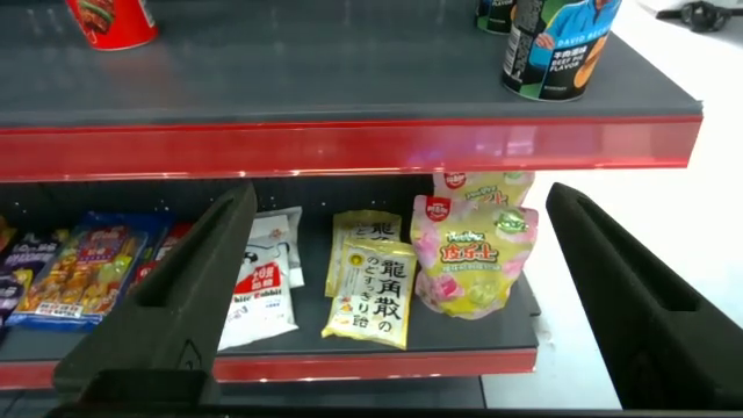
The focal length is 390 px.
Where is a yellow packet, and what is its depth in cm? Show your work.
Position in the image: (377, 285)
Edge pixels: (339, 286), (410, 297)
Apparent size = sqrt((410 - 339)^2 + (297 - 286)^2) = 72 px
Real size ≈ 11.6 cm
Distance = focal length * real size / apparent size = 390 * 11.6 / 72 = 62.8 cm
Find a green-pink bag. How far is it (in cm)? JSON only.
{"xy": [476, 256], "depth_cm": 54.4}
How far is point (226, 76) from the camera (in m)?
0.319
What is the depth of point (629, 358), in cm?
8.5
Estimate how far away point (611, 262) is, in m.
0.091
